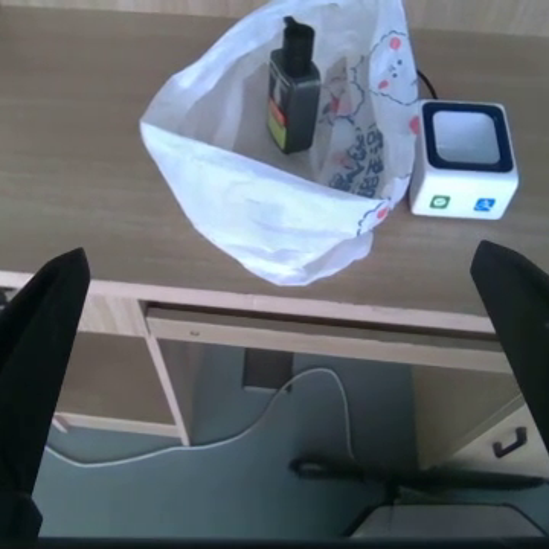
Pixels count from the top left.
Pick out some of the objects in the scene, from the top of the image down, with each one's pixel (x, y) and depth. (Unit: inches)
black bottle: [295, 80], 19.9 in
white square device: [465, 166], 19.5 in
white plastic bag: [304, 218], 17.2 in

